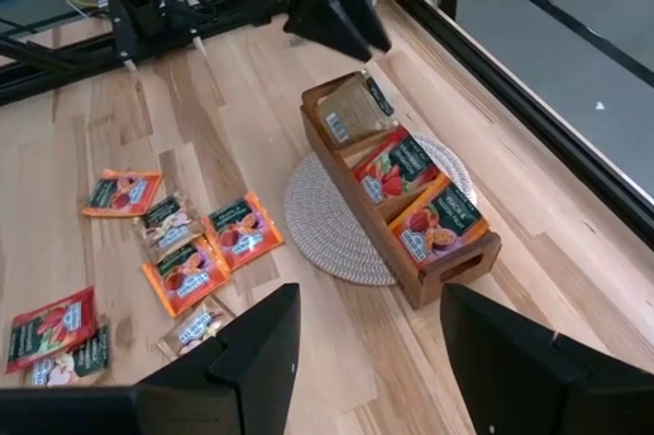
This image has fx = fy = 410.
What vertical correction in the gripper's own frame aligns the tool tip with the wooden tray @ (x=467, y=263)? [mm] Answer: down: 85 mm
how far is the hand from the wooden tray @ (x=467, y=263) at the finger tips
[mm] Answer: 234 mm
